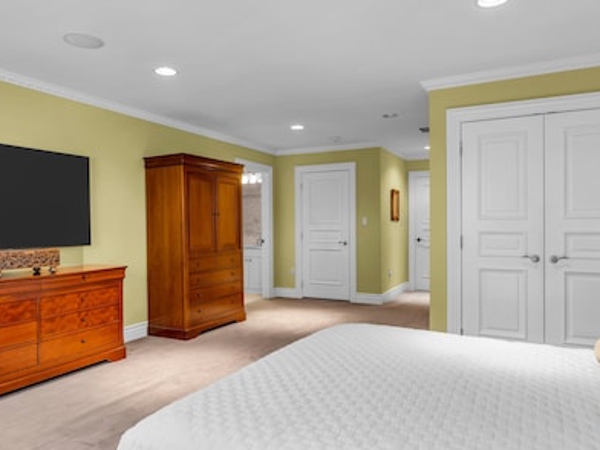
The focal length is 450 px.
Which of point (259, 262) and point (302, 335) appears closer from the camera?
point (302, 335)

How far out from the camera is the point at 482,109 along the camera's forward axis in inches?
152

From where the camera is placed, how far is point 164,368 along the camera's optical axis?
3727 millimetres

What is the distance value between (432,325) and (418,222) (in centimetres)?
442

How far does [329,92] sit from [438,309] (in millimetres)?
2274

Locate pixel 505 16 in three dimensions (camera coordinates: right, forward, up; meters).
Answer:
(1.27, 2.80, 1.29)

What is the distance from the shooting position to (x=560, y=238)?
143 inches

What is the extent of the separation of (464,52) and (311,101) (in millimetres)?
1685

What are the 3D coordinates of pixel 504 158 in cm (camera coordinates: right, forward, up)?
(172, 381, 56)

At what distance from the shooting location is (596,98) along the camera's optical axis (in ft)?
11.5

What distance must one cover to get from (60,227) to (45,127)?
88 centimetres

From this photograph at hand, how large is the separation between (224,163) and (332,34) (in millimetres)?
2524

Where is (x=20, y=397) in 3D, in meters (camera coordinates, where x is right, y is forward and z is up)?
(-1.93, 3.08, -1.19)

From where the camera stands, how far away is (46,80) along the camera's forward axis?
3.85 m

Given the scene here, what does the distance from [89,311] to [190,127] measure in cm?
274

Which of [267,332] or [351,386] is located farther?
[267,332]

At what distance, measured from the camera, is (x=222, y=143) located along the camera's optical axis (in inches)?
246

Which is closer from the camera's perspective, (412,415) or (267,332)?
(412,415)

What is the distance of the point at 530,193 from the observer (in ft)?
12.2

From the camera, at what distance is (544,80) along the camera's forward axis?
3682 mm

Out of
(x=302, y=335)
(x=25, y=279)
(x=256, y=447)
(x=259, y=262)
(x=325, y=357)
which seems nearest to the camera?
(x=256, y=447)

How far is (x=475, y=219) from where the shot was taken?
391 cm

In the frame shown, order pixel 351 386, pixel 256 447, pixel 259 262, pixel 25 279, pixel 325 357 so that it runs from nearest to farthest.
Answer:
1. pixel 256 447
2. pixel 351 386
3. pixel 325 357
4. pixel 25 279
5. pixel 259 262
